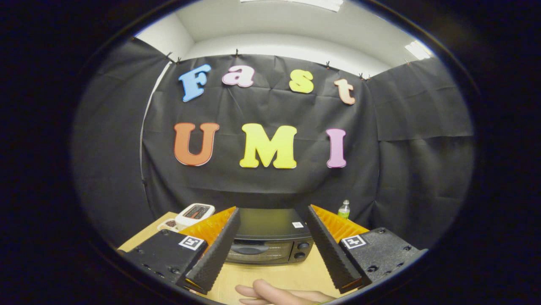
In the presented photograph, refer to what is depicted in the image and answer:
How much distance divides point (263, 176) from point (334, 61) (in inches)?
56.21

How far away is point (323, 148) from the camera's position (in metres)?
0.84

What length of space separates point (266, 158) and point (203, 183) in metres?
0.41

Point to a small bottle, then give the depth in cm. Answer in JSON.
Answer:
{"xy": [344, 209], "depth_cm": 53.6}

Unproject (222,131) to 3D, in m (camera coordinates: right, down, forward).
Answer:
(-0.305, -0.181, 0.785)

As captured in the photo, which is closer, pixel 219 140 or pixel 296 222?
pixel 296 222

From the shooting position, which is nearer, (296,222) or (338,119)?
(296,222)

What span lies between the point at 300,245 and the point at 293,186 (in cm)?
49.4

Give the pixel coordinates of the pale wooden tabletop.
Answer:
[271, 273]

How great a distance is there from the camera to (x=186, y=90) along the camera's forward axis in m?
0.77

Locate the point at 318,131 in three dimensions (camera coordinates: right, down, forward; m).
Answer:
(0.297, -0.202, 0.869)

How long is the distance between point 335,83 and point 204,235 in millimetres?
1290

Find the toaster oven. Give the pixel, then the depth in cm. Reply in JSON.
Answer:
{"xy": [271, 237], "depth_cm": 31.0}

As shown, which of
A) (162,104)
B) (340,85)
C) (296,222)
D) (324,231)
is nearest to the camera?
(324,231)

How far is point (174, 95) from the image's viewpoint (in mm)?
745

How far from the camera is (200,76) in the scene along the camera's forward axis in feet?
2.59

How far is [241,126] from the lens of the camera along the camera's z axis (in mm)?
811

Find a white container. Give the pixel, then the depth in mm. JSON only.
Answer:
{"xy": [194, 214], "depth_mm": 439}

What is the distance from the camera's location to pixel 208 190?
28.41 inches

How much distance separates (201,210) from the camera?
49.4 cm

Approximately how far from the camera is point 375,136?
0.85 m
